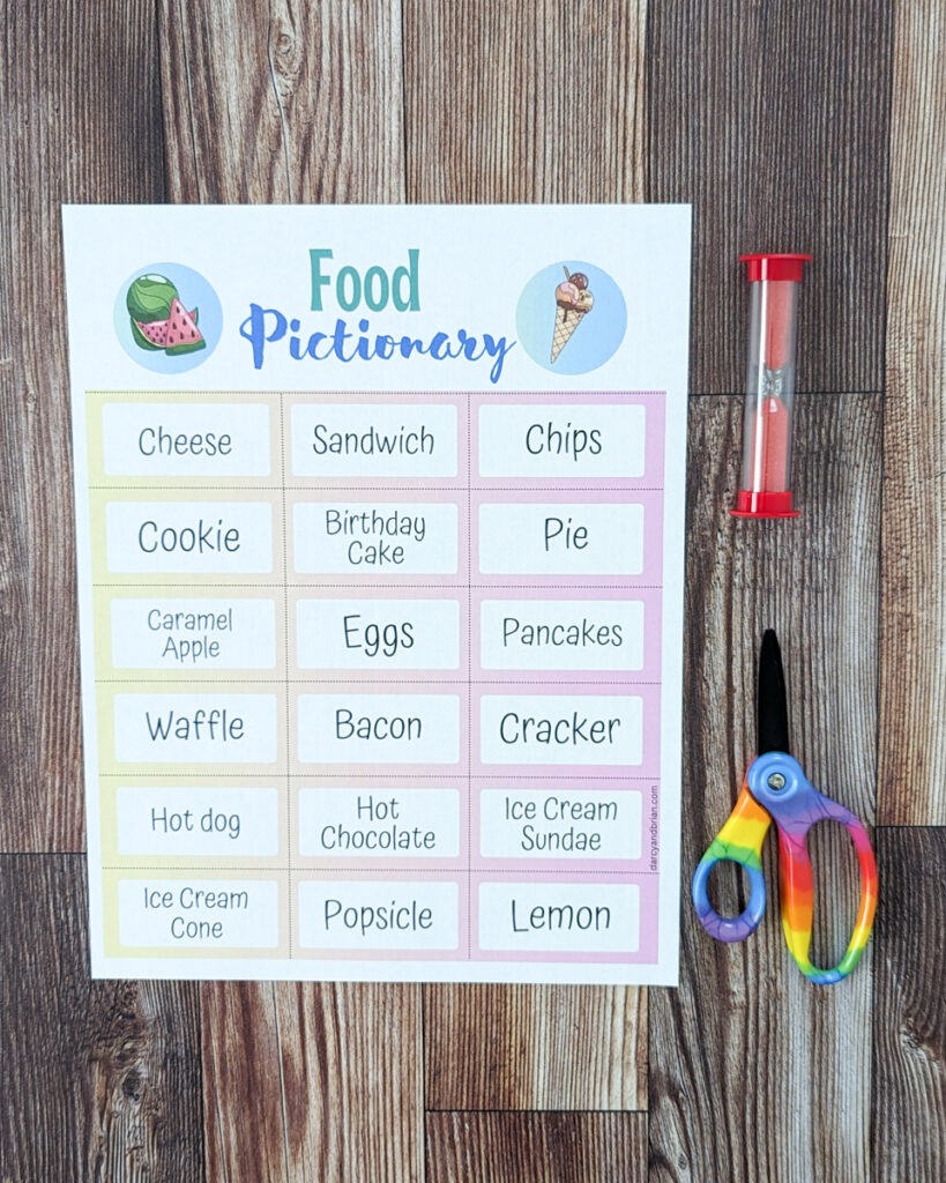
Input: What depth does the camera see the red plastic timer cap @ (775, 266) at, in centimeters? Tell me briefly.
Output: 50.2 cm from the camera.
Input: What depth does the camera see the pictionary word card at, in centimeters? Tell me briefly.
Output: 53.2 cm from the camera.
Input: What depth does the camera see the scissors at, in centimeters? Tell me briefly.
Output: 51.7 cm from the camera.
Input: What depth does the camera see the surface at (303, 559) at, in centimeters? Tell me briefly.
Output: 53.2 cm from the camera.
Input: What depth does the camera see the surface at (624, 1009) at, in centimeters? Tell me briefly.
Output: 53.9 cm from the camera.
